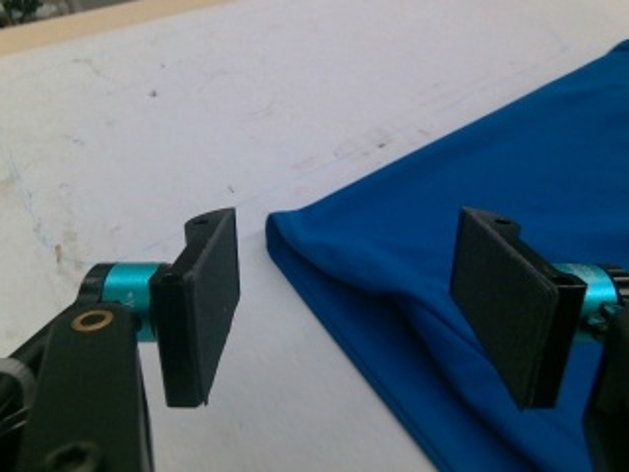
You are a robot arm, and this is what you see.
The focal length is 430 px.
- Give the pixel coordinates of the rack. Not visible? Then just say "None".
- None
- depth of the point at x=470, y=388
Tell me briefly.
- Maybe 16 centimetres.
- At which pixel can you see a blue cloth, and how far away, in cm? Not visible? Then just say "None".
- x=523, y=197, 23 centimetres
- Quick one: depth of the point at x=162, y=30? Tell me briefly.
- Roughly 33 centimetres from the viewpoint.
